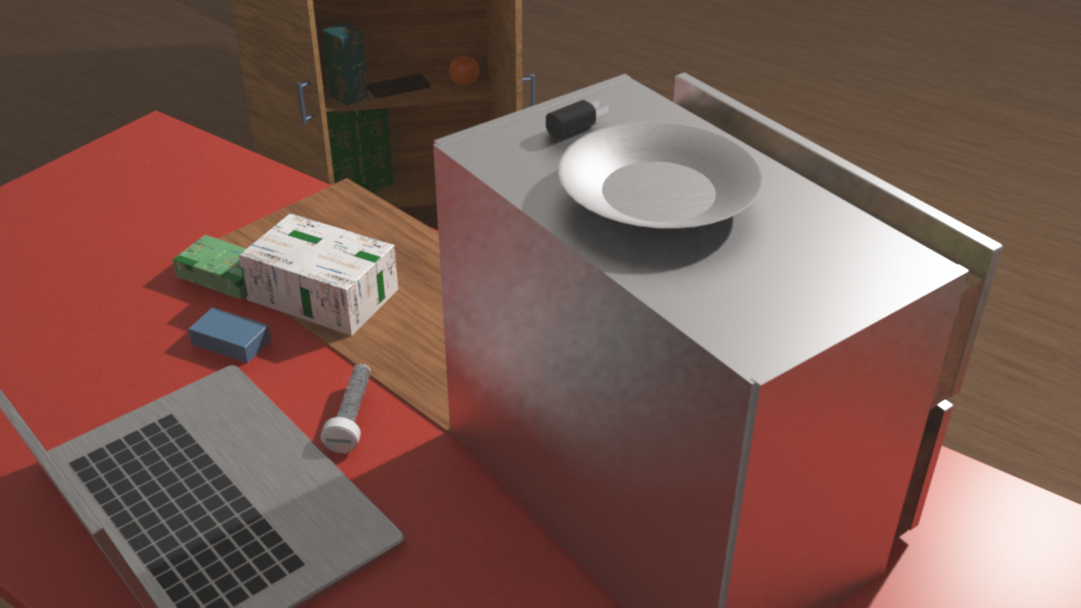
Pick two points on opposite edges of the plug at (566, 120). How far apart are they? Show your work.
Physical span: about 4.6 cm
Edges: (546, 128), (595, 109)
Apparent span = sqrt((595 - 546)^2 + (128 - 109)^2) = 53 px
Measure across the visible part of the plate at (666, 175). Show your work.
Physical span: about 16.2 cm
Edges: (558, 175), (762, 175)
Apparent span = 762 - 558 = 204 px
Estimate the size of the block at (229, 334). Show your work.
Physical span: about 8.4 cm
Edges: (195, 323), (264, 346)
Apparent span = sqrt((264 - 195)^2 + (346 - 323)^2) = 73 px
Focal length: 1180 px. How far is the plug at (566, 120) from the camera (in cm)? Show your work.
Distance from the camera = focal length * physical span / apparent span = 1180 * 4.6 / 53 = 102.4 cm
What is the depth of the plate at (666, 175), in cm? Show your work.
Distance from the camera = focal length * physical span / apparent span = 1180 * 16.2 / 204 = 93.7 cm
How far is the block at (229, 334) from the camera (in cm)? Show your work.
Distance from the camera = focal length * physical span / apparent span = 1180 * 8.4 / 73 = 135.8 cm
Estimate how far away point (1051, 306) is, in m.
2.902
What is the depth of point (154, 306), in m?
1.398
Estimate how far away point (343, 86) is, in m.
3.023
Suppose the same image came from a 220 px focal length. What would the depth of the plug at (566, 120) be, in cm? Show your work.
Distance from the camera = focal length * physical span / apparent span = 220 * 4.6 / 53 = 19.1 cm
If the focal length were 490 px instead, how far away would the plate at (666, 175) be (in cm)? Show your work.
Distance from the camera = focal length * physical span / apparent span = 490 * 16.2 / 204 = 38.9 cm
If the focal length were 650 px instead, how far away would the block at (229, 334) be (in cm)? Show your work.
Distance from the camera = focal length * physical span / apparent span = 650 * 8.4 / 73 = 74.8 cm
